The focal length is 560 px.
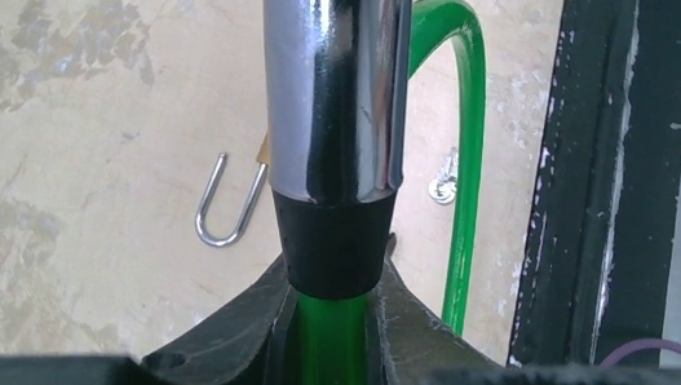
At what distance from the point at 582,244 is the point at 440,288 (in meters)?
0.12

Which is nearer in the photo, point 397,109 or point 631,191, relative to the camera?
point 397,109

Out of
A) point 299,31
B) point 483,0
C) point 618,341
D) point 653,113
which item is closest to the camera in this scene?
point 299,31

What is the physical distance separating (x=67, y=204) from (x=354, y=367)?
1.599ft

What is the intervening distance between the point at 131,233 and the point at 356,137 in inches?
18.35

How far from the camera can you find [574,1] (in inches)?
18.95

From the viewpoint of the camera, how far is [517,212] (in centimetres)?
45.8

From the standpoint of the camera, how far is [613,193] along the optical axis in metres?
0.44

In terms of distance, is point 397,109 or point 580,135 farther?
point 580,135

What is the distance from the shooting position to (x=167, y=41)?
0.54 meters

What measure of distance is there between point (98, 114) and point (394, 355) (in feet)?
1.72

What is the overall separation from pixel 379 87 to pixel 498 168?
409 mm

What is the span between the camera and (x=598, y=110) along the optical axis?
18.06 inches

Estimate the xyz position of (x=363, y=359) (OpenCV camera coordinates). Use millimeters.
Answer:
(4, 30, 103)

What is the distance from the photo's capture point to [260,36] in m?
0.52

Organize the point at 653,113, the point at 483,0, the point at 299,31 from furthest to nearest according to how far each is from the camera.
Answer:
the point at 483,0 > the point at 653,113 > the point at 299,31

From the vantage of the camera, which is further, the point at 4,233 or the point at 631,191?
the point at 4,233

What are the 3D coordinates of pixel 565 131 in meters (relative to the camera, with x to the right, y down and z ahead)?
(0.192, -0.052, 0.461)

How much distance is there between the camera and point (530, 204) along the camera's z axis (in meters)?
0.46

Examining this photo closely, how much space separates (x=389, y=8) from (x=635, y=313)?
430 mm

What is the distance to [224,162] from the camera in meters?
0.50

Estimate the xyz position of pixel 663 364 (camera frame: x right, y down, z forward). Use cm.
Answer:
(24.4, 13.0, 41.2)

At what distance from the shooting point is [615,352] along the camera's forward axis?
1.375ft
